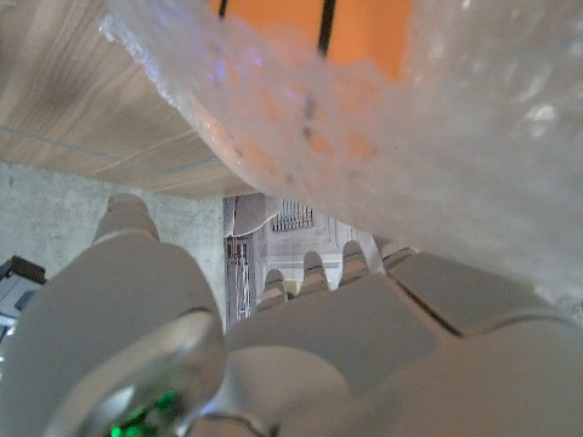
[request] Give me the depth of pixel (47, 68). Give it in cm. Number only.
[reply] 24.0
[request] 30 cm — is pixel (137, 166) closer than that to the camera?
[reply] No
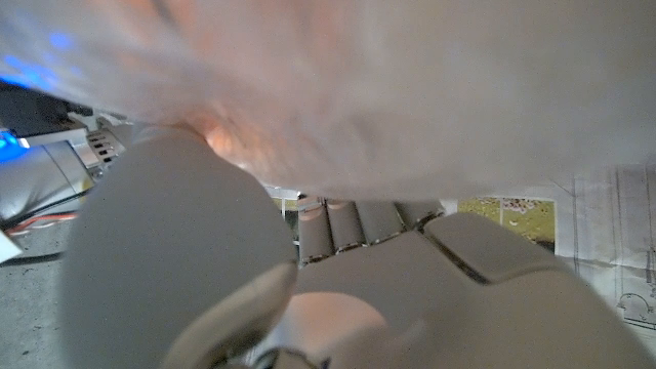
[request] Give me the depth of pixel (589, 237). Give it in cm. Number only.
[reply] 37.5
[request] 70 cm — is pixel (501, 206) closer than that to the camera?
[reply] Yes
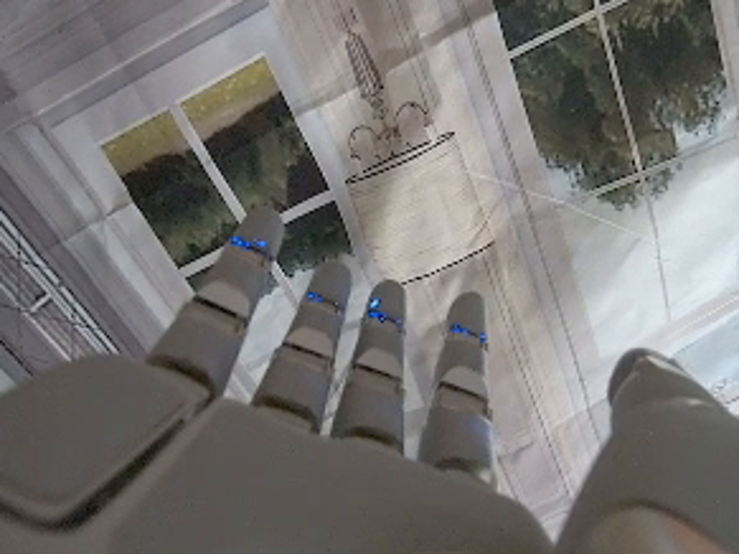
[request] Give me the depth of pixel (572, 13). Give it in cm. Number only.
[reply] 45.5
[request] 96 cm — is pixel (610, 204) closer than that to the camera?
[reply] Yes
